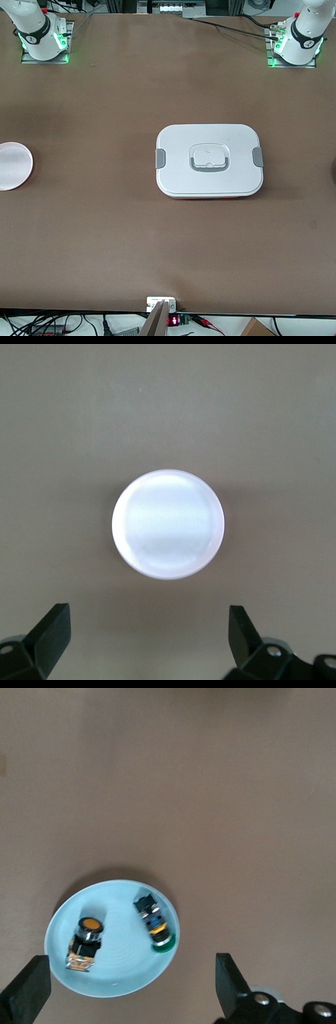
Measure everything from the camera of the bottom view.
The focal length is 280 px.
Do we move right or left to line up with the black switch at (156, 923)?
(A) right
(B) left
A

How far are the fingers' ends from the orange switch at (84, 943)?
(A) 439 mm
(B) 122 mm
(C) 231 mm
C

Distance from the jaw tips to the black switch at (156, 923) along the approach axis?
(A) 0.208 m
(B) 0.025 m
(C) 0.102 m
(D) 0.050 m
A

